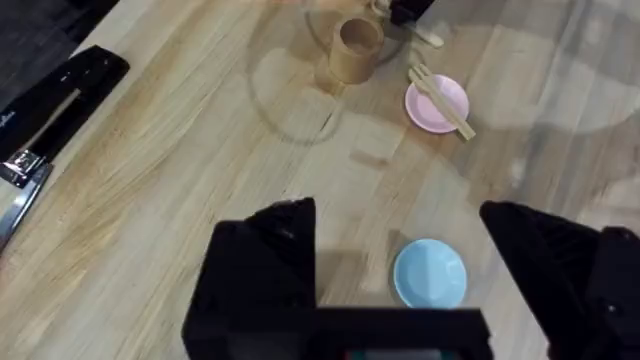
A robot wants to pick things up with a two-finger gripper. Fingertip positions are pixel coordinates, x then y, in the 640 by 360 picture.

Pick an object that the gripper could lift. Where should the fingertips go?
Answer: [[399, 96], [470, 107]]

